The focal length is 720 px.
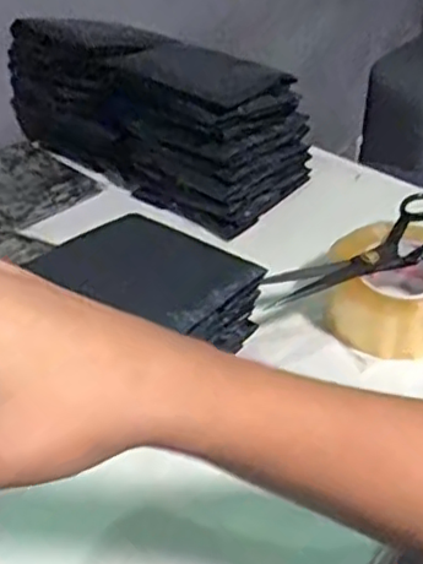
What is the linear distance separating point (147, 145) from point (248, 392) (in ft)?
1.703

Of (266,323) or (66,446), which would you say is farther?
(266,323)

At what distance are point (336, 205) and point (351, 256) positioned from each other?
0.665 feet

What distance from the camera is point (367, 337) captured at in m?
0.604

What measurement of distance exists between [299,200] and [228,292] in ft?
1.088

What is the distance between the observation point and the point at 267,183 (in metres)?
0.759

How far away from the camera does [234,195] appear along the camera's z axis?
72.9 cm

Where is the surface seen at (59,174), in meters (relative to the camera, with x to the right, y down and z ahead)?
(-0.161, -0.111, 0.840)

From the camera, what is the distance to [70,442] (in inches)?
9.52

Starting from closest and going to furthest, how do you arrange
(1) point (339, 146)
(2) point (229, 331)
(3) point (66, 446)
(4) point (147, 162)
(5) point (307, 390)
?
(3) point (66, 446), (5) point (307, 390), (2) point (229, 331), (4) point (147, 162), (1) point (339, 146)

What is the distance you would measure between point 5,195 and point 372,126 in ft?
3.295

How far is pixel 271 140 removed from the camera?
74.3 cm

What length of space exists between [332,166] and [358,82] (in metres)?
0.733

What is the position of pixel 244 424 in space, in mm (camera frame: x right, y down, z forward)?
(13, 56, 275)

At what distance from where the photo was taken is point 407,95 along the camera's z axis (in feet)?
5.042

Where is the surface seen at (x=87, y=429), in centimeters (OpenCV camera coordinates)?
(-4.2, 5.1, 24.5)

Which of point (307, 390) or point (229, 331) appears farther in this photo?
point (229, 331)

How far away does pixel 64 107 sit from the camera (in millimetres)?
826

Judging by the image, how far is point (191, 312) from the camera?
52.7 cm

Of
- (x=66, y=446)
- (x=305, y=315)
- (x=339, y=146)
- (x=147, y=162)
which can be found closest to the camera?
(x=66, y=446)

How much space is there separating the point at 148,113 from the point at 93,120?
85mm

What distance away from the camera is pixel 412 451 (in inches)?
12.30
